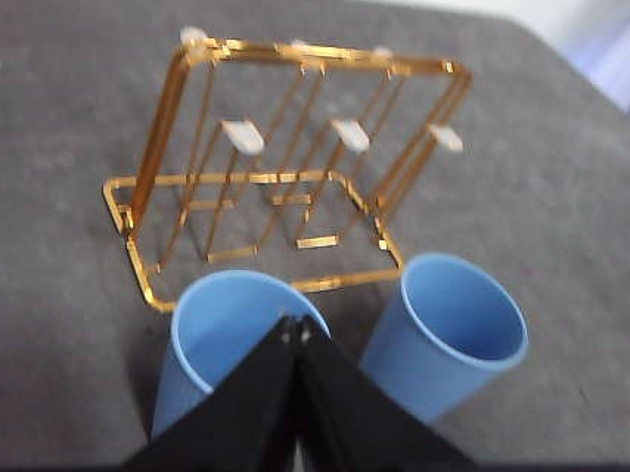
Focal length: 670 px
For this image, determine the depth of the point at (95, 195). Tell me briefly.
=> 51.1cm from the camera.
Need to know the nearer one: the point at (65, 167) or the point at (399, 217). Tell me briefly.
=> The point at (65, 167), by the look of it.
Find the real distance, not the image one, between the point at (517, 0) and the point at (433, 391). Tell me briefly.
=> I get 90.5cm.
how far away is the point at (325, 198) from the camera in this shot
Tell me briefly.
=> The camera is 61.5cm from the point at (325, 198).
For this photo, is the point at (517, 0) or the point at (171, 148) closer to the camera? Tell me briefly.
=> the point at (171, 148)
